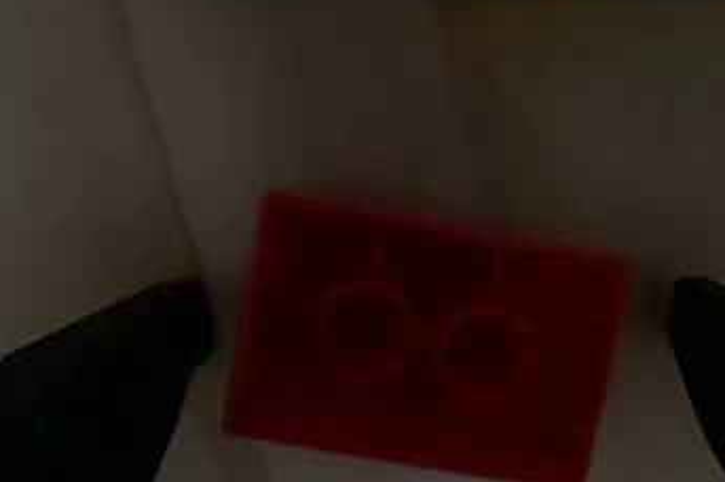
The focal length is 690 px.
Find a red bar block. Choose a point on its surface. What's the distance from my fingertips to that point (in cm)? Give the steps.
Where the fingertips would meet: pixel (438, 314), depth ≈ 11.0 cm
Red bar block: pixel (434, 326), depth ≈ 9.2 cm
Forward = object depth - fingertip depth = 9.2 - 11.0 = -1.8 cm
Right of the fingertips ≈ -0.2 cm
Down from the fingertips ≈ -0.1 cm
Total distance = √(forward² + right² + down²) = √((-1.8)² + (-0.2)² + (-0.1)²) = 1.8 cm
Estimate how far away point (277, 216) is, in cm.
9.3
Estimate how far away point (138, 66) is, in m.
0.105
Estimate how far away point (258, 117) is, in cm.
10.7
